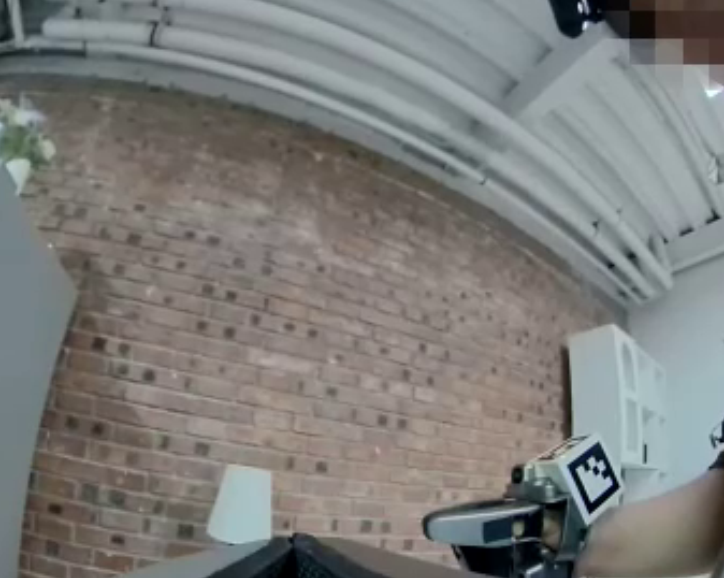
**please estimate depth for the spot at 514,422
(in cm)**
Roughly 132.2 cm from the viewpoint.

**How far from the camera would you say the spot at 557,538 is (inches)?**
The spot at 557,538 sits about 9.4 in away.

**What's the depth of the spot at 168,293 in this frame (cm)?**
Looks like 83.5 cm.

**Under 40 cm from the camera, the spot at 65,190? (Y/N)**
N

